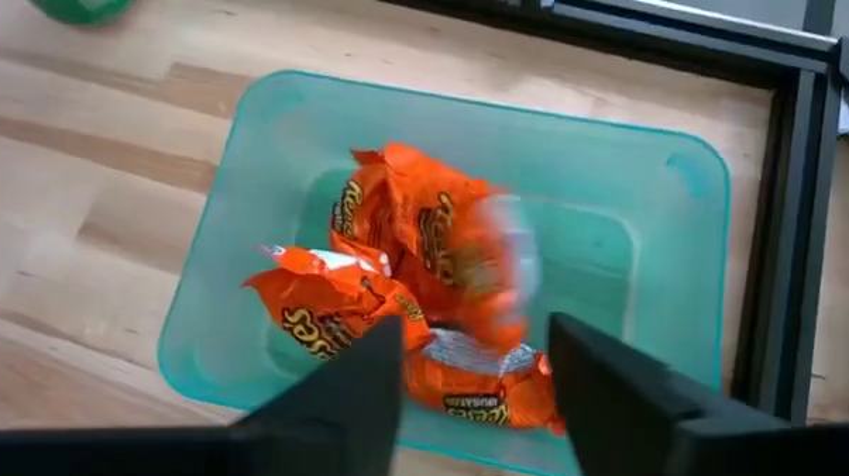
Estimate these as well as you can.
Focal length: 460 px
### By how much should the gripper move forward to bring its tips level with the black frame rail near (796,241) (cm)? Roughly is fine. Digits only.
10

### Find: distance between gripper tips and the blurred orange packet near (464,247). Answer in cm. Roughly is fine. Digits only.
8

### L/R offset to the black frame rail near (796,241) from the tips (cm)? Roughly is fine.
right: 15

